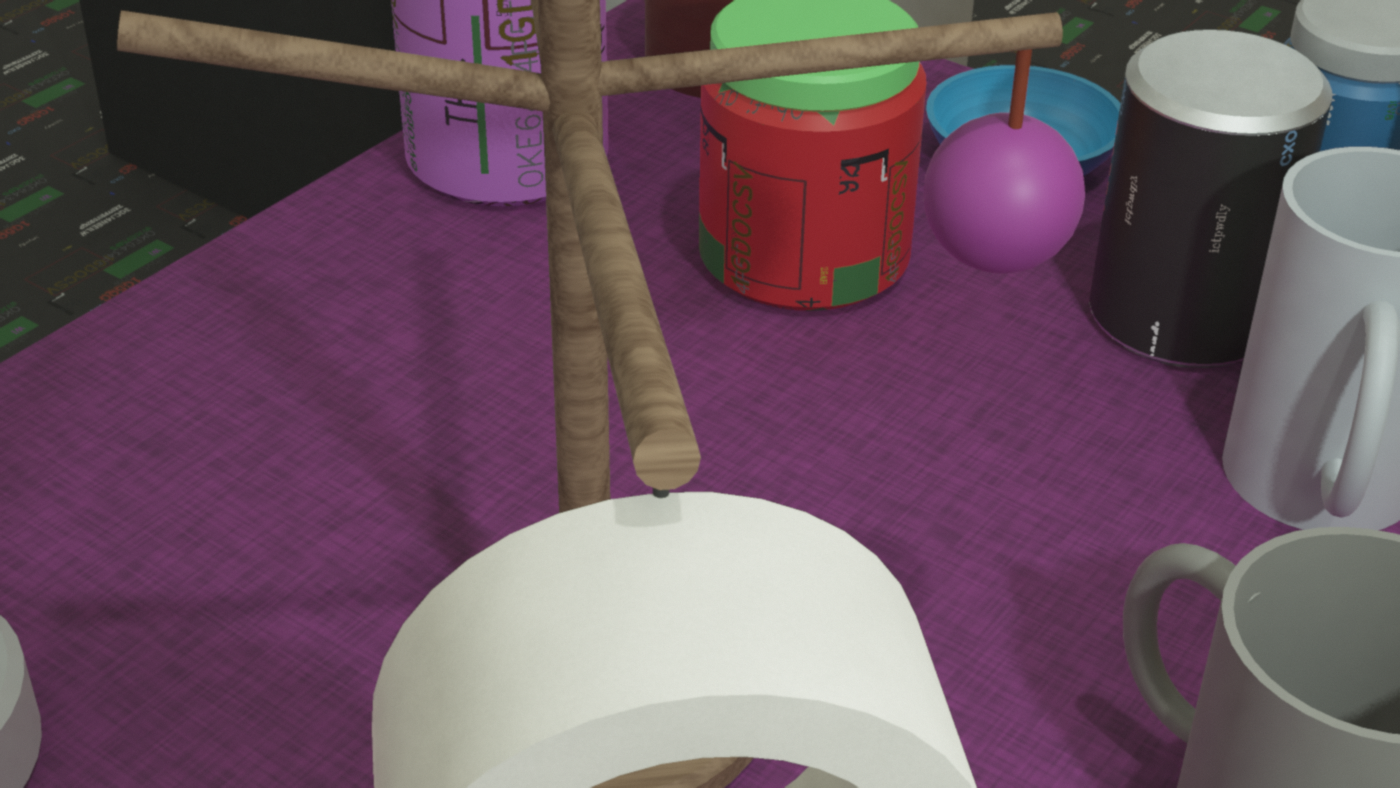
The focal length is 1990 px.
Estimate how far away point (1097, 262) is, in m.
0.774
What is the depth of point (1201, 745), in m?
0.533
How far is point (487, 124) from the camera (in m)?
0.819
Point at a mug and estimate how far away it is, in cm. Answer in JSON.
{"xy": [1303, 640], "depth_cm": 56.4}
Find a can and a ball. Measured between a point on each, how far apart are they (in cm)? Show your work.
Can: at (1200, 190), depth ≈ 71.3 cm
Ball: at (1003, 193), depth ≈ 51.1 cm
Gap in the image plane ≈ 10.4 cm
Depth gap = 71.3 − 51.1 = 20.2 cm
Straight-line distance = √(gap in the image plane² + depth gap²) = √(10.4² + 20.2²) = 22.7 cm
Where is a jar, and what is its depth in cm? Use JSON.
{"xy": [810, 162], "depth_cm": 74.3}
